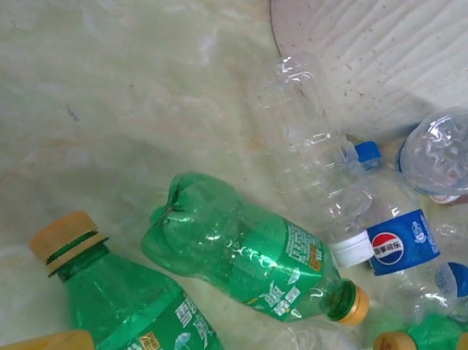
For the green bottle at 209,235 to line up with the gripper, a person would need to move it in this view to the right.
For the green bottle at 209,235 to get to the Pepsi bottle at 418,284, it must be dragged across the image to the right.
